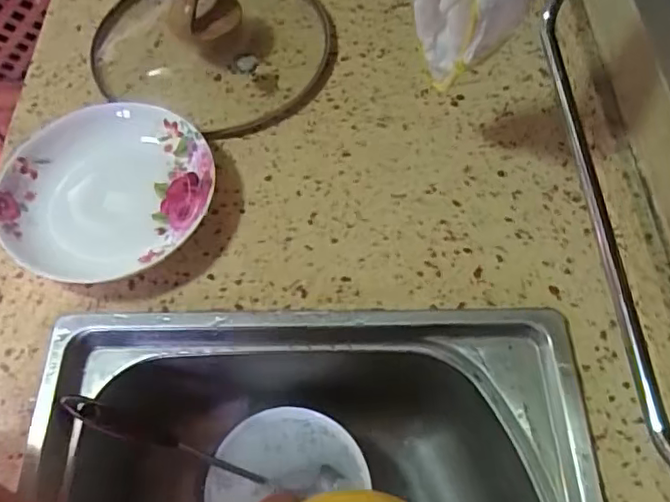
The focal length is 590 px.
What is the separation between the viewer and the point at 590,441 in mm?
454

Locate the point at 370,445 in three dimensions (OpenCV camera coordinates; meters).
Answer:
(0.039, 0.215, 0.652)

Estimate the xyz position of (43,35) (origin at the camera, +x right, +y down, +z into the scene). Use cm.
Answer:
(-33.7, -24.9, 67.0)

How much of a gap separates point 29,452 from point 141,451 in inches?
9.50

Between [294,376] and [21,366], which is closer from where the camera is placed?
[21,366]

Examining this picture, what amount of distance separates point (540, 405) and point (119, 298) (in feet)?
1.196

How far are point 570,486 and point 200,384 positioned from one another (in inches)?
13.25

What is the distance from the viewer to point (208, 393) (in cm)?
60.1

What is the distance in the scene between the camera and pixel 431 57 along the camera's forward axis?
1.619 ft

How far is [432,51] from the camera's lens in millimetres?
489

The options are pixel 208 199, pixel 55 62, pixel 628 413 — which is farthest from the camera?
pixel 55 62

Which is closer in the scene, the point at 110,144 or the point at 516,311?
the point at 516,311

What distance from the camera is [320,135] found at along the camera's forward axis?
1.961ft

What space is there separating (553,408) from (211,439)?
1.161 ft

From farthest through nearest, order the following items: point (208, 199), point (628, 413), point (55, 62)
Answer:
1. point (55, 62)
2. point (208, 199)
3. point (628, 413)

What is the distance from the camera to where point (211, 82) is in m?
0.643

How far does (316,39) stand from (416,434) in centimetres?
44.9

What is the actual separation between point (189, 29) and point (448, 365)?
0.419 m

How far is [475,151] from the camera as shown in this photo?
583mm

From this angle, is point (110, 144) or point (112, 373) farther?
point (110, 144)

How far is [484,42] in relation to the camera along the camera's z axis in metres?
0.448

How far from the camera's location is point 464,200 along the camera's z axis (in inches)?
21.88

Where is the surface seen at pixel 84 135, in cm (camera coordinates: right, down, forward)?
(-25.2, -11.6, 58.5)
